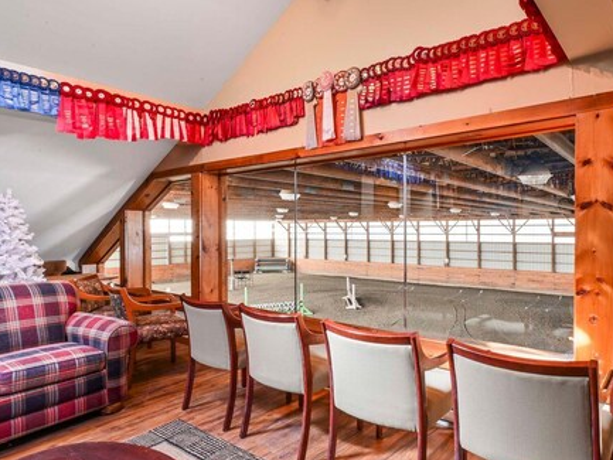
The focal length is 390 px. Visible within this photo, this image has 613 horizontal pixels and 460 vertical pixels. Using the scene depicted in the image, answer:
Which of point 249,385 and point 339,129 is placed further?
point 339,129

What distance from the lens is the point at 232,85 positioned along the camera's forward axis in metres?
4.08

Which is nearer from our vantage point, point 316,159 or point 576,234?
point 576,234

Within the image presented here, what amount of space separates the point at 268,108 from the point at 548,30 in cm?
239

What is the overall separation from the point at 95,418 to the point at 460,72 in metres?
3.38

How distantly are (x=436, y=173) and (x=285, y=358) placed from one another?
2.94m

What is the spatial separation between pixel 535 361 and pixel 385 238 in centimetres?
973

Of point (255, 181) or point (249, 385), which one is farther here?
point (255, 181)

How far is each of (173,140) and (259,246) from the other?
8.46 m

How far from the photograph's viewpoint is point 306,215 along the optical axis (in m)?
8.80

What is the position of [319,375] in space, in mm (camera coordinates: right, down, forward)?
(90, 862, 2330)

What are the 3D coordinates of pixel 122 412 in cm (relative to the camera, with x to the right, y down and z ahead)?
(-129, 132, 303)

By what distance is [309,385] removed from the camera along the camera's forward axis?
2251mm

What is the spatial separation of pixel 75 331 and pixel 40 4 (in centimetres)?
231

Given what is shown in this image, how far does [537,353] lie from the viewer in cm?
232

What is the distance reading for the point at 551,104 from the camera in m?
2.04

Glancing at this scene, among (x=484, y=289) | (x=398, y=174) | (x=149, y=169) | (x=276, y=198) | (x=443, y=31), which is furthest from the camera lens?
(x=484, y=289)

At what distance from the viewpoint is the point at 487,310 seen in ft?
26.7

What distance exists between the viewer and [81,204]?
4.97 metres

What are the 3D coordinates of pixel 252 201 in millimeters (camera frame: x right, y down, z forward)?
(-875, -488, 6990)

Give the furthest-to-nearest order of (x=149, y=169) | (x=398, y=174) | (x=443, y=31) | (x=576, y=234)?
(x=149, y=169), (x=398, y=174), (x=443, y=31), (x=576, y=234)

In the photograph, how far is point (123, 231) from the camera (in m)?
5.46

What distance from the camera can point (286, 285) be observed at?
1275 cm
